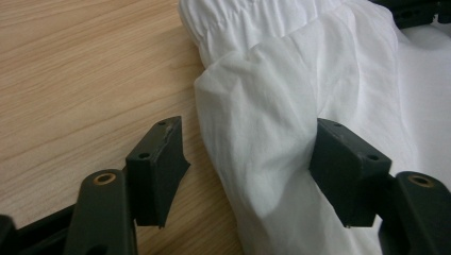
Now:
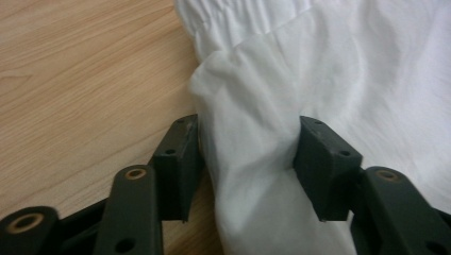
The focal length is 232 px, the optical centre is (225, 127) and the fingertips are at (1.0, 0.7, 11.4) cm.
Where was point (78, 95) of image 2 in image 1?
[43, 68]
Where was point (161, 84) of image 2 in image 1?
[135, 65]
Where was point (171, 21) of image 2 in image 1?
[150, 6]
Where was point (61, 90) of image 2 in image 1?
[24, 61]
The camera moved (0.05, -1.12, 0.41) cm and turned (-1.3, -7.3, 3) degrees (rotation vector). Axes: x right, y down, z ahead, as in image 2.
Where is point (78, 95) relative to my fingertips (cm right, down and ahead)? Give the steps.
Same point in image 1: (43, 68)
Lens distortion: small
With the camera's turn undone = (43, 68) rotated by (1.3, 7.3, -3) degrees = (83, 76)
Disparity in y = 76 − 95 = -19 px
Pixels from centre = 76 − 127 = -51 px
Depth = (focal length × move down − pixels from centre × move ahead) / disparity = (232 × (-1.12) − (-51) × 0.41) / (-19) = (-259.84 − (-20.91)) / (-19) = -238.93 / (-19) = 12.6 cm
Right of the camera = (x − centre x) × depth / focal length = (78 − 225) × 12.6 / 232 = -8.0 cm
Down from the camera = (y − centre y) × depth / focal length = (95 − 127) × 12.6 / 232 = -1.7 cm
Offset = (right, down, depth) − fingertips = (-8.0, -1.7, 12.6) − (1.0, 0.7, 11.4) = (-9.0, -2.4, 1.2) cm
Between the fingers? no
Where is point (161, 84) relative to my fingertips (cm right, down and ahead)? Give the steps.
Same point in image 1: (135, 65)
Lens distortion: small
With the camera's turn undone = (135, 65) rotated by (1.3, 7.3, -3) degrees = (164, 66)
Disparity in y = 66 − 84 = -18 px
Pixels from centre = 66 − 127 = -61 px
Depth = (focal length × move down − pixels from centre × move ahead) / disparity = (232 × (-1.12) − (-61) × 0.41) / (-18) = (-259.84 − (-25.01)) / (-18) = -234.83 / (-18) = 13.0 cm
Right of the camera = (x − centre x) × depth / focal length = (161 − 225) × 13.0 / 232 = -3.6 cm
Down from the camera = (y − centre y) × depth / focal length = (84 − 127) × 13.0 / 232 = -2.4 cm
Offset = (right, down, depth) − fingertips = (-3.6, -2.4, 13.0) − (1.0, 0.7, 11.4) = (-4.6, -3.1, 1.6) cm
Between the fingers? no
